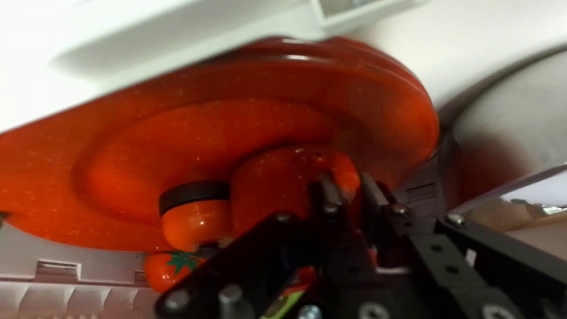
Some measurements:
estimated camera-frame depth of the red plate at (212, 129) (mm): 161
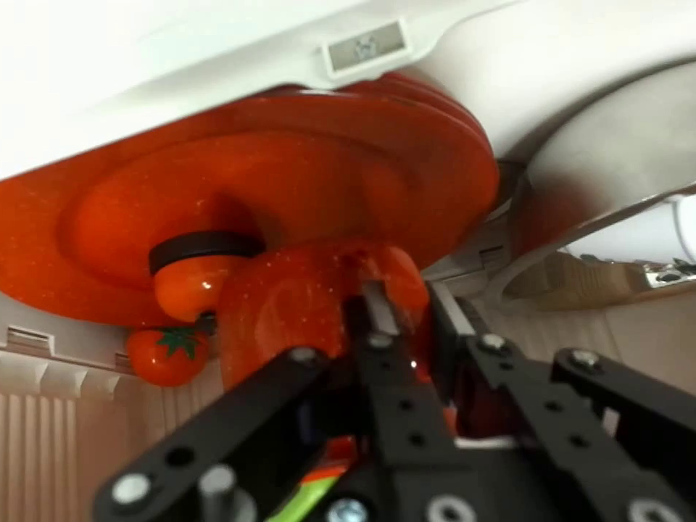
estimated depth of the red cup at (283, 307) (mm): 172
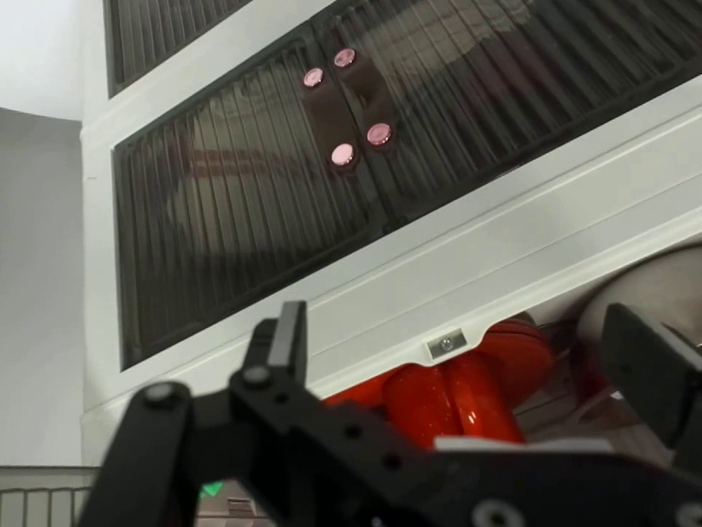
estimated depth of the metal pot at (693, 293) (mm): 313
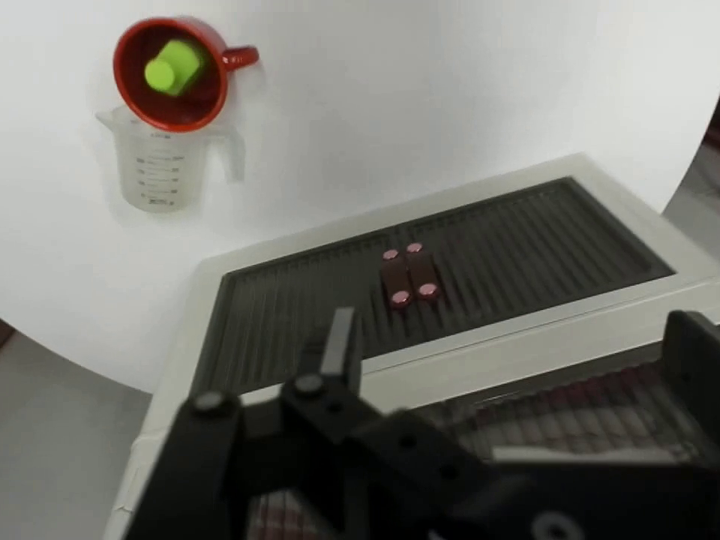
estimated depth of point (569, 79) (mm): 560
